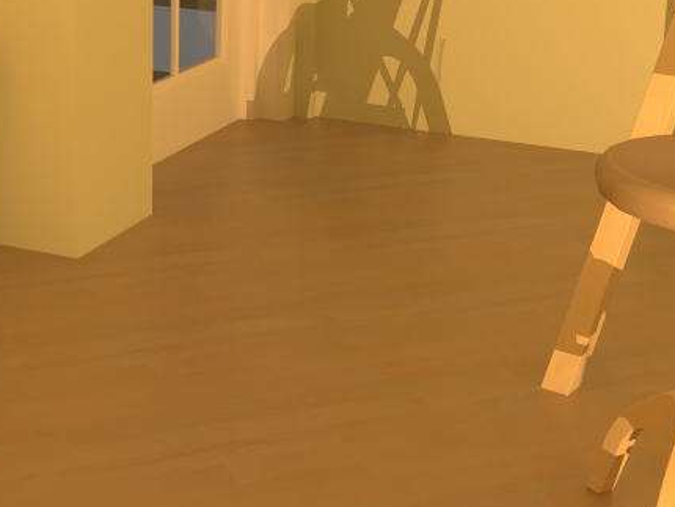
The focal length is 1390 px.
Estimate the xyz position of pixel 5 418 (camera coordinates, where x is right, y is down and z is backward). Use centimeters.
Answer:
(-54, 27, -224)

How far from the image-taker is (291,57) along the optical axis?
13.4 ft

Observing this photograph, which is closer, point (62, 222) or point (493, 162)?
point (62, 222)

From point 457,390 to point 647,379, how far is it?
0.35 meters

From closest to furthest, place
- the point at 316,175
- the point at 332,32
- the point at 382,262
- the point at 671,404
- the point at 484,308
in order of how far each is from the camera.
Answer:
the point at 671,404, the point at 484,308, the point at 382,262, the point at 316,175, the point at 332,32

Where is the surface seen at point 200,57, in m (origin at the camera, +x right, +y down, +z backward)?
(-0.38, -0.55, -3.84)

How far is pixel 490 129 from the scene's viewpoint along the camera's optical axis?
13.2ft

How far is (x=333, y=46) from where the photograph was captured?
4.10 metres

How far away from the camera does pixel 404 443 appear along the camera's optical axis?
7.31 feet

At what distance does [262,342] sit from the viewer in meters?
2.58

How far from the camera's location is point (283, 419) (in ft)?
7.50

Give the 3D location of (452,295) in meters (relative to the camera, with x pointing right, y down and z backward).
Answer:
(0.23, 0.09, -2.84)

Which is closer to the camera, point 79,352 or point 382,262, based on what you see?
point 79,352

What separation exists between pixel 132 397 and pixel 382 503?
20.2 inches

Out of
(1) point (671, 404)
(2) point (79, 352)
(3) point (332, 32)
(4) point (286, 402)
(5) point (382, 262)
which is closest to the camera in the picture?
(1) point (671, 404)

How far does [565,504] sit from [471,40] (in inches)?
83.3

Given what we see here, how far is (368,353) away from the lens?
2.55 meters

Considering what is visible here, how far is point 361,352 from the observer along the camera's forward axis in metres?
2.56

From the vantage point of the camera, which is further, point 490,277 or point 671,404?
point 490,277

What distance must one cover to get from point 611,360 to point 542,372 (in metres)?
0.15

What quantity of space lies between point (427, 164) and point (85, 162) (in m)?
1.14

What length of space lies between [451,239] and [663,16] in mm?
1037

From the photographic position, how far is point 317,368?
2483mm
